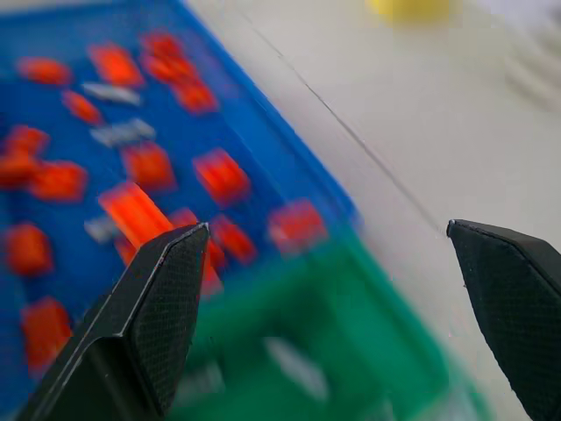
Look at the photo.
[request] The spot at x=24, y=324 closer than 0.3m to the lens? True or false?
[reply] True
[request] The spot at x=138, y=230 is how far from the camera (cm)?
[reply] 24.6cm
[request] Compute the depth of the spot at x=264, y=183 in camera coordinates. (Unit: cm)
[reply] 29.5cm
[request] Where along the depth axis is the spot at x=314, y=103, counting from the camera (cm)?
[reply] 38.6cm
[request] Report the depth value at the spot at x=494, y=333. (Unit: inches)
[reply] 3.2in
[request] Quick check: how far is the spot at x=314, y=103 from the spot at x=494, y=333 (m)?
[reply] 0.339m
